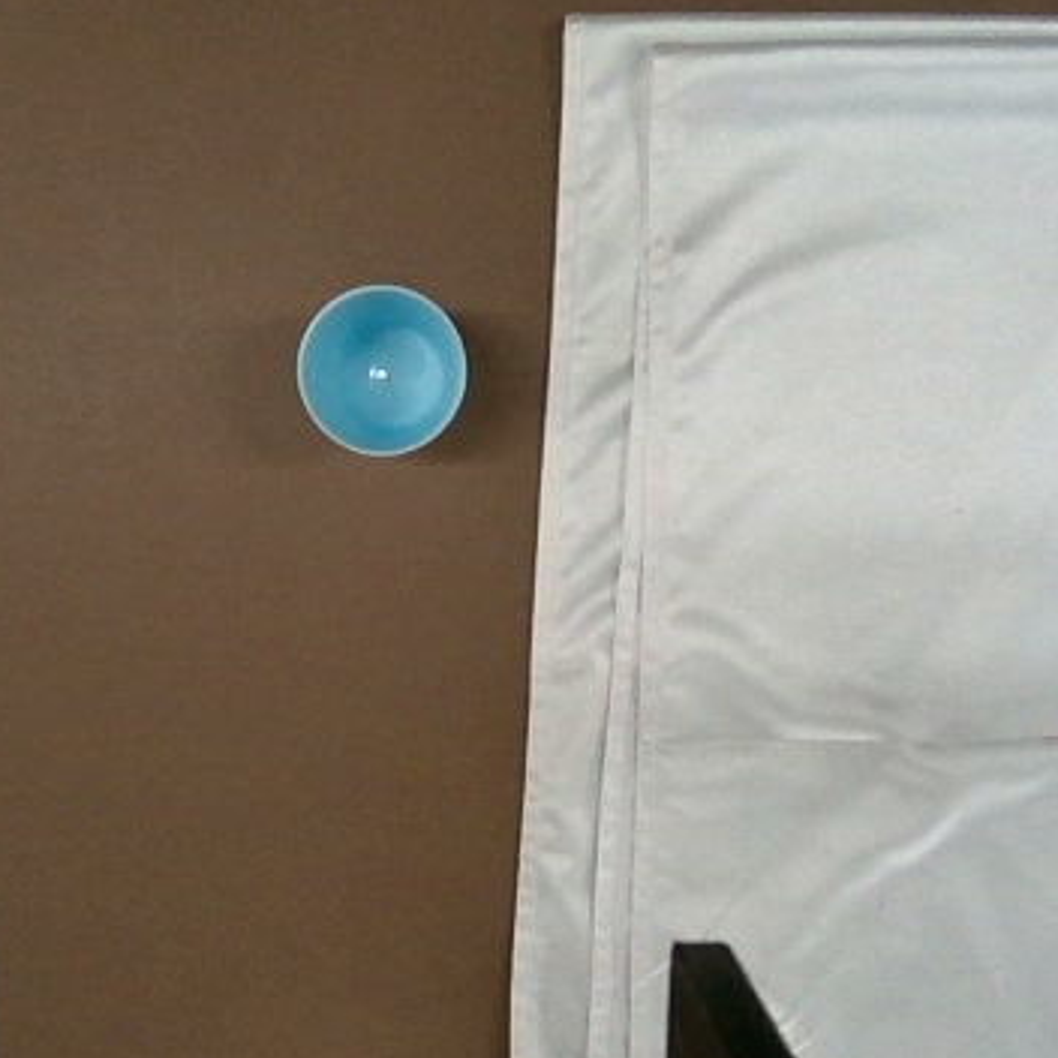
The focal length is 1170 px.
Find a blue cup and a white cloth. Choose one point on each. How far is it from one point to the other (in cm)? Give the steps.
Blue cup: pixel (383, 359), depth ≈ 59.8 cm
White cloth: pixel (945, 584), depth ≈ 60.2 cm
Gap in the image plane ≈ 31.3 cm
Depth gap = 60.2 - 59.8 = 0.4 cm
Total distance = sqrt(gap in the image plane^2 + depth gap^2) = sqrt(31.3^2 + 0.4^2) = 31.3 cm
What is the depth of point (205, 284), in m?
0.609
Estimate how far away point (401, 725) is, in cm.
62.8
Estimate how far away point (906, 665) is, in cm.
60.8
